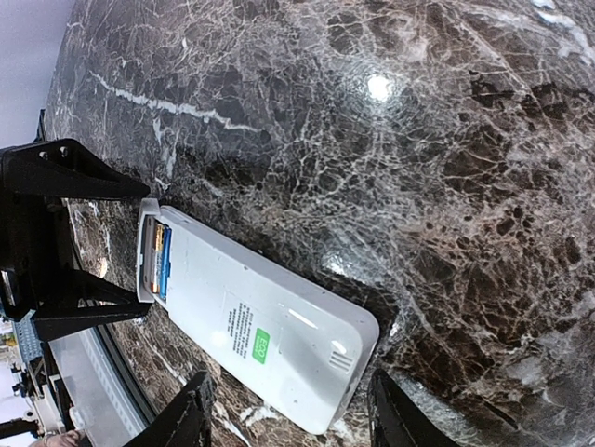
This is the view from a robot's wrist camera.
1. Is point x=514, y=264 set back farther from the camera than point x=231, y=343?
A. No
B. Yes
A.
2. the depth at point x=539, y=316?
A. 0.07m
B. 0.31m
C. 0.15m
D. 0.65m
A.
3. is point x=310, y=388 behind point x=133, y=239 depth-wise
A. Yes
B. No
B.
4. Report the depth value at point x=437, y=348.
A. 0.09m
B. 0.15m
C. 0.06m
A.
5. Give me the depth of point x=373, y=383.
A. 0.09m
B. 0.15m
A.
